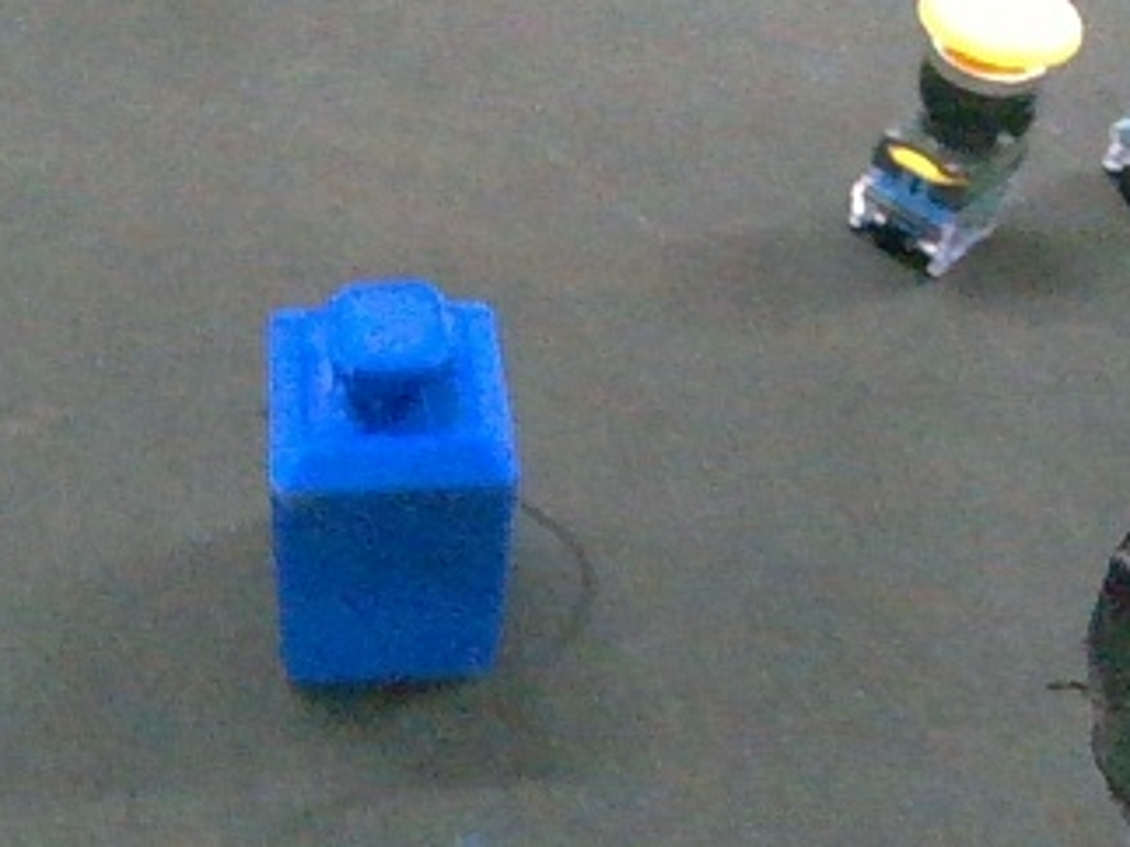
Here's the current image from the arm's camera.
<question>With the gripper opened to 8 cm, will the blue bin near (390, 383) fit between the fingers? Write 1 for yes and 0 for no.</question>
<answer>1</answer>
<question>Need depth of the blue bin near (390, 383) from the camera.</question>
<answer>25.1 cm.</answer>
